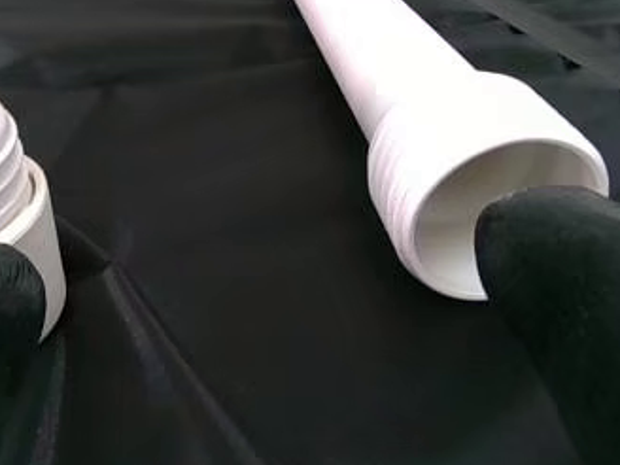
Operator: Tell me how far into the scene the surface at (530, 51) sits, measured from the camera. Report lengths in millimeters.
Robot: 328
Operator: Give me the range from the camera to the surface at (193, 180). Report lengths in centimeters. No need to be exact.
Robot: 25
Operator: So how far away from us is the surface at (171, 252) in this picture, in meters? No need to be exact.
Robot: 0.22
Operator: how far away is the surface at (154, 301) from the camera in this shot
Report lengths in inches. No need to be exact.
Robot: 8
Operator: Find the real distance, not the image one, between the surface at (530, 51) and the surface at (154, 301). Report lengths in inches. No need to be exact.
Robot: 8
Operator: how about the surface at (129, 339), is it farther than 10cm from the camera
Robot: yes
